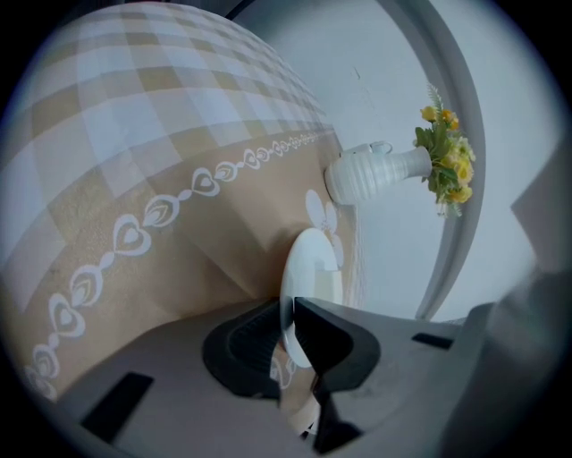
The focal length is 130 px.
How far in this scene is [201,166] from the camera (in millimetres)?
79

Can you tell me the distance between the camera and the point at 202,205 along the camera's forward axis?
78 mm

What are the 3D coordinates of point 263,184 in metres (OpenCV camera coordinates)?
(-0.022, -0.042, 0.125)

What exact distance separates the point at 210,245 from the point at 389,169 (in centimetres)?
28.4

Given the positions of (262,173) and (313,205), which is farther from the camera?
(313,205)

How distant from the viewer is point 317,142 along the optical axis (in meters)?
0.29

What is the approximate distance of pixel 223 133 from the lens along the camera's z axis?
3.74 inches

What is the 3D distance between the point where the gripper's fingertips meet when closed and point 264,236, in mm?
54

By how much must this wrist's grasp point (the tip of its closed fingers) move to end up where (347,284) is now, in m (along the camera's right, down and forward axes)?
(0.140, 0.081, 0.189)

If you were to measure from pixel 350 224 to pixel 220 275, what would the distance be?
0.42 m

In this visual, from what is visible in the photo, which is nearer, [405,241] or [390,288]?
[405,241]

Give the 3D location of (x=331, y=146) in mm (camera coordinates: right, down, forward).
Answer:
(156, -288, 416)

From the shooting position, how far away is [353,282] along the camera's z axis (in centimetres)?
35.6

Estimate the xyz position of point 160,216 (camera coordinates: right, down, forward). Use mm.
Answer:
(-69, -7, 58)

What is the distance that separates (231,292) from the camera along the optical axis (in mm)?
85

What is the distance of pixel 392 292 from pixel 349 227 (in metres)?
1.17

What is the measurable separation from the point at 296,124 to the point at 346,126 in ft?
1.91

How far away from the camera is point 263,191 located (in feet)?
0.40

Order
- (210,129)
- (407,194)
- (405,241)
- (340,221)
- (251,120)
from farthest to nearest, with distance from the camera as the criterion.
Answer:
(405,241), (407,194), (340,221), (251,120), (210,129)

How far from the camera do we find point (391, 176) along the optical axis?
201 millimetres

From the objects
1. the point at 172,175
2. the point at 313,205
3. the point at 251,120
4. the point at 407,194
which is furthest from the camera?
the point at 407,194

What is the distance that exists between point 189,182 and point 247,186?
4.6cm

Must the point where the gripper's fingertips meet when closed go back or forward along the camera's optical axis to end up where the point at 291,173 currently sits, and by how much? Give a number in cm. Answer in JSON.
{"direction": "forward", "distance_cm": 5.8}

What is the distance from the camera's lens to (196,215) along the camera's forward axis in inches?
2.93

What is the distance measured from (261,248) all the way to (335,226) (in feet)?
0.67

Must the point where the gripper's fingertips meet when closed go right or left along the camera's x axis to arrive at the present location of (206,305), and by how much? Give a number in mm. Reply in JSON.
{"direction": "left", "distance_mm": 58}

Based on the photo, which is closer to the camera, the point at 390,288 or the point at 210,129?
the point at 210,129
